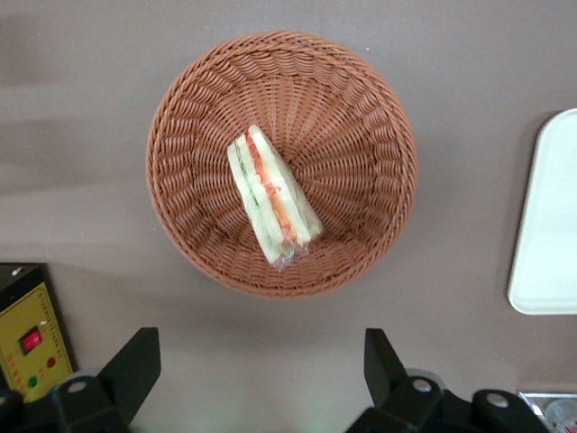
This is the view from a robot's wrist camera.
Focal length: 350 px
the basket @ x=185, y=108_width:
289 mm
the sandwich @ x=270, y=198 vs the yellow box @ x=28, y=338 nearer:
The sandwich
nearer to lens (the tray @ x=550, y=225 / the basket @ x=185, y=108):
The basket
